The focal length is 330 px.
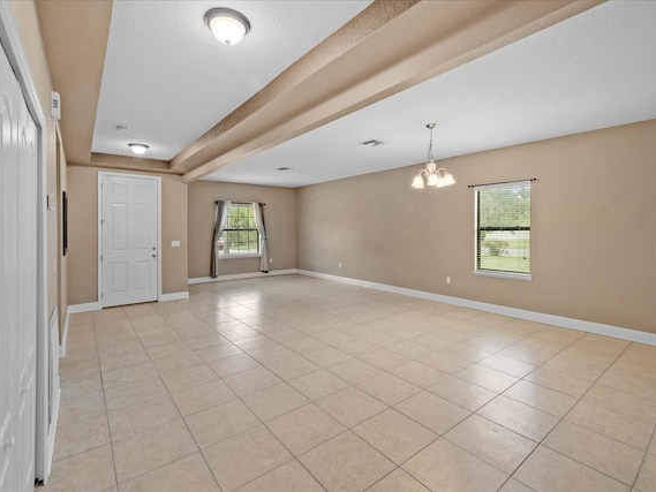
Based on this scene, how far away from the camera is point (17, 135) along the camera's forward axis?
1276mm

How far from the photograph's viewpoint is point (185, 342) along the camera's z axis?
156 inches

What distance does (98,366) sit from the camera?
327 cm

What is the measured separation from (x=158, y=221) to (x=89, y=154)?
160 cm

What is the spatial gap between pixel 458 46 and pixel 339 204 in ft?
20.7

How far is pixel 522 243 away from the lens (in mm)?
4920

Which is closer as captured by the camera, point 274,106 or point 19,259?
point 19,259

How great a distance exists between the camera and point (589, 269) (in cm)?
426

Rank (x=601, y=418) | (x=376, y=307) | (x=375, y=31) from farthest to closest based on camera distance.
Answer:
1. (x=376, y=307)
2. (x=601, y=418)
3. (x=375, y=31)

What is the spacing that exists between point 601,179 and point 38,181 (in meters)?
5.54

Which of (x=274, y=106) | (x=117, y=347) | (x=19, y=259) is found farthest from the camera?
(x=117, y=347)

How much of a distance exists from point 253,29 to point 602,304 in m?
4.95

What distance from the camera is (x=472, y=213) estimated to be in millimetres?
5468

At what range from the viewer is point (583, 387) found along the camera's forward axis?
112 inches

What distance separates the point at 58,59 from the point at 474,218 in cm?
539

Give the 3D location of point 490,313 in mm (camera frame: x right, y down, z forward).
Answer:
(2552, 1069, 5151)

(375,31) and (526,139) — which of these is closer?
(375,31)

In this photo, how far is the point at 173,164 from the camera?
5.88 meters

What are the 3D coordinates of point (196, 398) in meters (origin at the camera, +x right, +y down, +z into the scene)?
(-1.07, 1.25, 2.69)

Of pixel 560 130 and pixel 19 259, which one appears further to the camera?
pixel 560 130

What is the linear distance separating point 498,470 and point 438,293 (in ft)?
14.1

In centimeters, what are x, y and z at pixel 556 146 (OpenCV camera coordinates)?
(311, -135, 447)

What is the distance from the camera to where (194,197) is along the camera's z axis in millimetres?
8038
